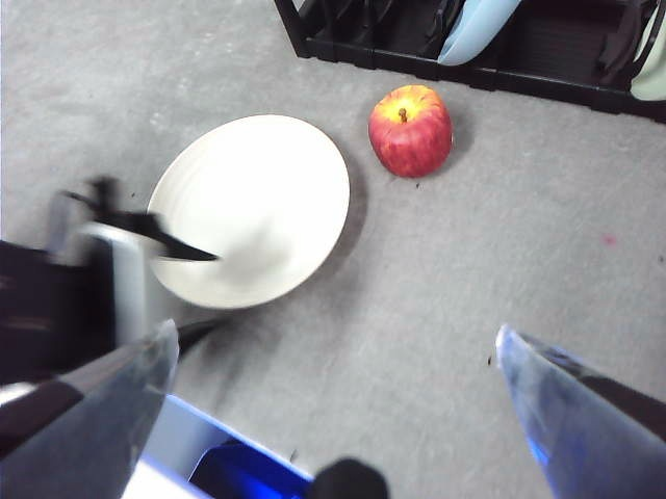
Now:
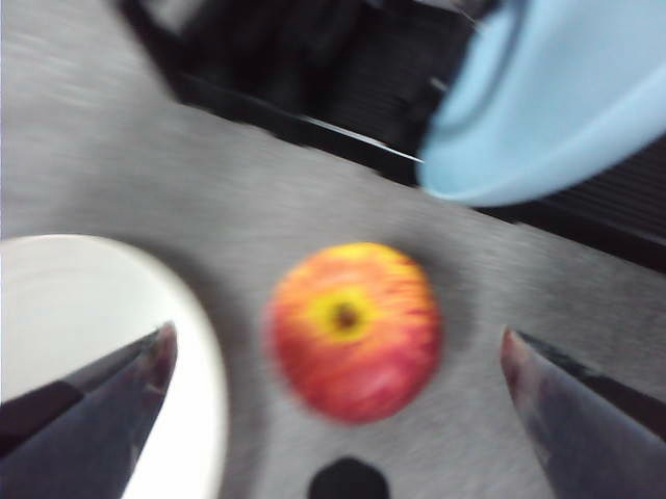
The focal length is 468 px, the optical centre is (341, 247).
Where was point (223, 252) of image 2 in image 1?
[334, 125]
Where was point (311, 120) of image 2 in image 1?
[377, 50]
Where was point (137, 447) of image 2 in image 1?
on the gripper
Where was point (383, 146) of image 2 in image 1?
[417, 57]
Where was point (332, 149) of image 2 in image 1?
[389, 67]
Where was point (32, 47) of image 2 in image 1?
[209, 39]
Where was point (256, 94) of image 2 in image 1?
[346, 42]
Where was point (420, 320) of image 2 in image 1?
[437, 107]
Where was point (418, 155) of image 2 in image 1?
[437, 59]
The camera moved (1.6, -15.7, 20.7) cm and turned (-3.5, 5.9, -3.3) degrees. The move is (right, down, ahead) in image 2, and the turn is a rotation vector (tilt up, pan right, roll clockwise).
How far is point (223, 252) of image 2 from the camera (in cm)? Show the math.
Match in image 1: (334, 125)
Lens distortion: small
Corrected for the turn = (334, 125) rotated by (3.5, -5.9, 3.3) degrees = (293, 91)
Parallax in y = 91 - 252 = -161 px
Pixels from centre = 91 - 247 = -156 px
Depth = (focal length * move down - pixels from centre * move ahead) / parallax = (468 * (-15.7) - (-156) * 20.7) / (-161) = (-7347.6 - (-3229.2)) / (-161) = -4118.4 / (-161) = 25.6 cm
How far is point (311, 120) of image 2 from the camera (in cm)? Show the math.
Match in image 1: (377, 50)
Lens distortion: small
Corrected for the turn = (377, 50) rotated by (3.5, -5.9, 3.3) degrees = (341, 17)
Parallax in y = 17 - 120 = -103 px
Pixels from centre = 17 - 247 = -230 px
Depth = (focal length * move down - pixels from centre * move ahead) / parallax = (468 * (-15.7) - (-230) * 20.7) / (-103) = (-7347.6 - (-4761)) / (-103) = -2586.6 / (-103) = 25.1 cm
